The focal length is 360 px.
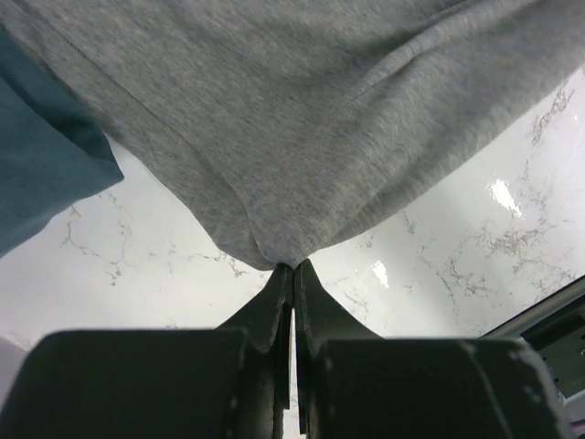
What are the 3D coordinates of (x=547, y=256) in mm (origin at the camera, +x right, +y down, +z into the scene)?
(201, 29, 286)

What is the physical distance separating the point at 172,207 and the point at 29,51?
106 millimetres

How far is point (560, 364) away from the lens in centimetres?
32.7

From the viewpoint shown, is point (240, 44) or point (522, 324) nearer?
point (240, 44)

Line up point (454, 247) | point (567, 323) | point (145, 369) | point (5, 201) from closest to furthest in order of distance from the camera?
point (145, 369) → point (5, 201) → point (454, 247) → point (567, 323)

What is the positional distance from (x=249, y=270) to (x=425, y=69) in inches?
6.68

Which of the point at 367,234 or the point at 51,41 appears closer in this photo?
the point at 51,41

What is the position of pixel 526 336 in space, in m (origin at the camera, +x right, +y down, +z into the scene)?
(0.210, 0.106, 0.325)

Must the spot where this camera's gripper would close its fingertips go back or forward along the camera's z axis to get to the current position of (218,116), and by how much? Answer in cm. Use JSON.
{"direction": "forward", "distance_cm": 5.1}

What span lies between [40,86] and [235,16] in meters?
0.098

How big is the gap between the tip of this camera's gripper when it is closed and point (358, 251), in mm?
122

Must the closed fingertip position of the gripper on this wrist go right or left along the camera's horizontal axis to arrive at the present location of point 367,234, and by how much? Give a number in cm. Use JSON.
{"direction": "right", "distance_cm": 5.2}

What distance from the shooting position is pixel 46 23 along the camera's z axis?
0.573ft

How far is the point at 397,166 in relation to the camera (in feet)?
0.603

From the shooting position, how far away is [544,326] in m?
0.323

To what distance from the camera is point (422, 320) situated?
30.3 cm

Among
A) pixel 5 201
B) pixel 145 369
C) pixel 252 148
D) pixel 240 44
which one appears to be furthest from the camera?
pixel 252 148

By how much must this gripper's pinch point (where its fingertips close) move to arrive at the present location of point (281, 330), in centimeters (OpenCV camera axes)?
(-0.2, 0.6, -7.0)

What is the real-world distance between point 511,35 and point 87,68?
0.224 metres

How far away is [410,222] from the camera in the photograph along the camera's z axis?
0.256 metres

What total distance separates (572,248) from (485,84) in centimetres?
18.3

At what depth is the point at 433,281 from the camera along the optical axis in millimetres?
284

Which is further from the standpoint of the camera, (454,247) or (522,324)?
(522,324)

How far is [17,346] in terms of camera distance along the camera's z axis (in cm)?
26.6

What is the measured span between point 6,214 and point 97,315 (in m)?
0.123

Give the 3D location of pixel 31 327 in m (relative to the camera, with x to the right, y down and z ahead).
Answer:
(-0.194, 0.078, 0.258)

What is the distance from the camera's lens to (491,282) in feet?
0.957
